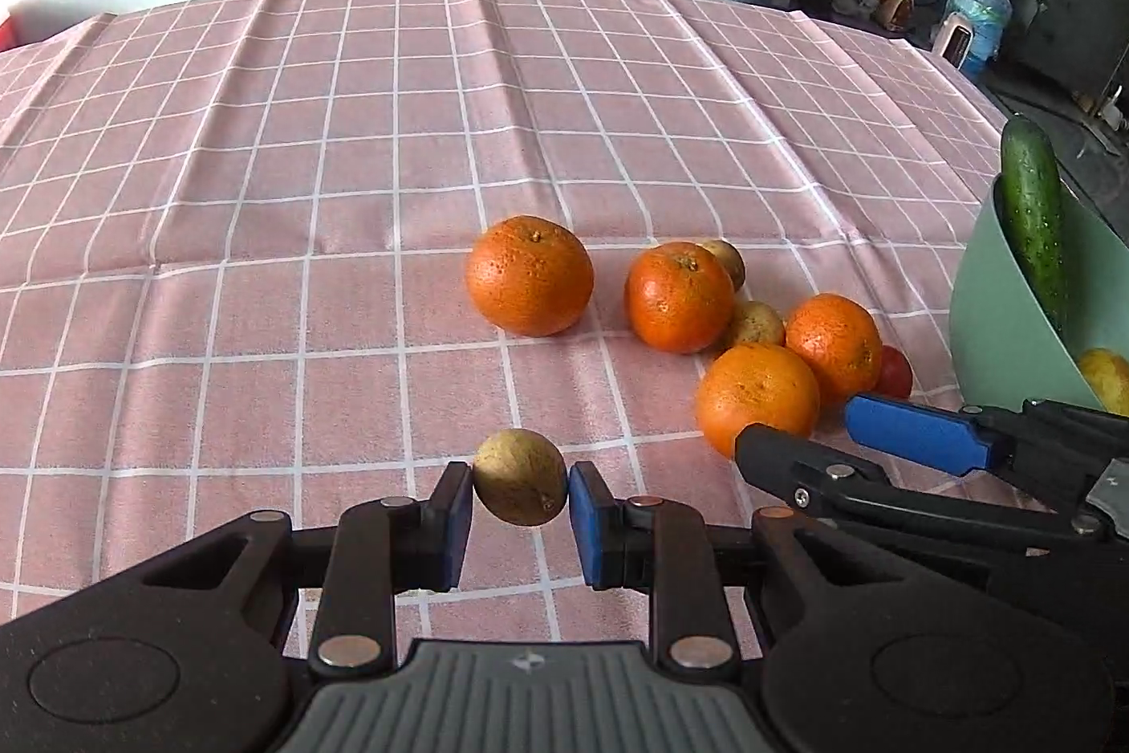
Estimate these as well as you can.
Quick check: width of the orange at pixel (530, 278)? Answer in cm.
4.6 cm or so.
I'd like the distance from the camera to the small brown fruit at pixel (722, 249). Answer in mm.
245 mm from the camera.
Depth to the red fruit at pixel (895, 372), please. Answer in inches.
Approximately 8.6 in.
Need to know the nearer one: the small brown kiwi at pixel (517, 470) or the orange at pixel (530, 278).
The small brown kiwi is closest.
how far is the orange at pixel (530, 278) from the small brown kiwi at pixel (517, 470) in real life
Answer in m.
Looks like 0.085 m.
